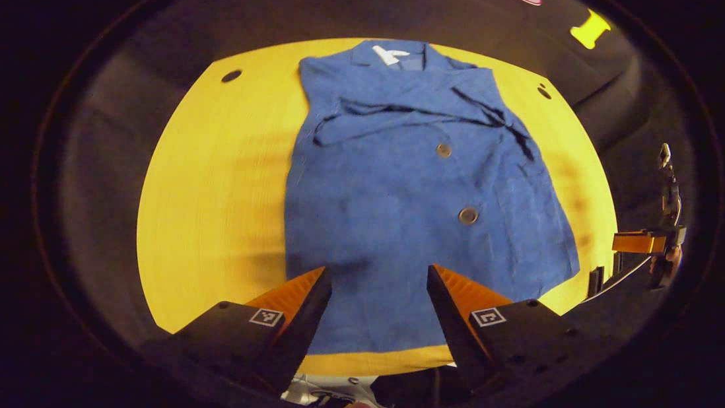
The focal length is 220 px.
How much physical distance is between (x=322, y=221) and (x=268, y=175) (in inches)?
4.02

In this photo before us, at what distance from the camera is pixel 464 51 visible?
355mm

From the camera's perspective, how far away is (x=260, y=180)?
0.256 metres

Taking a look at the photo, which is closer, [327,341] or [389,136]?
[327,341]

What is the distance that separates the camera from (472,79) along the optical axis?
1.007 ft

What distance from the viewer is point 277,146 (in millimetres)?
273

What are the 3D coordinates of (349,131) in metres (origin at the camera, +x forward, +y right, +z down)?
(0.288, -0.020, -0.118)

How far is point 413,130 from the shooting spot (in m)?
0.298

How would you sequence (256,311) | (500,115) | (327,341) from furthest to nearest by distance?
(500,115)
(327,341)
(256,311)

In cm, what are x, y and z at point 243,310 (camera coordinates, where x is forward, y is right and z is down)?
(7.5, -5.6, 5.6)

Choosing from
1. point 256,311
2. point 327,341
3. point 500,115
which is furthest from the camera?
point 500,115

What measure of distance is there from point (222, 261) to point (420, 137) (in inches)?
13.40

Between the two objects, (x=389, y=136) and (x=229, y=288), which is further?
(x=389, y=136)

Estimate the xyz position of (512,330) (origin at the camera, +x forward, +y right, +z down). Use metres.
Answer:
(0.052, 0.056, 0.057)

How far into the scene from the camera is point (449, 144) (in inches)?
11.06

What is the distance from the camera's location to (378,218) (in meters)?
0.250

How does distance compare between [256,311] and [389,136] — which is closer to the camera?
[256,311]

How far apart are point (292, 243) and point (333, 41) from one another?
0.496 meters

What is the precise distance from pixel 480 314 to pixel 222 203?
297mm

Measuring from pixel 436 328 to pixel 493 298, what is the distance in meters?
0.166

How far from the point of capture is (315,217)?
249 millimetres

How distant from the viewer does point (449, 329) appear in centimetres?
8.3

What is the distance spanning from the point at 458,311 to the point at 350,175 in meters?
0.226
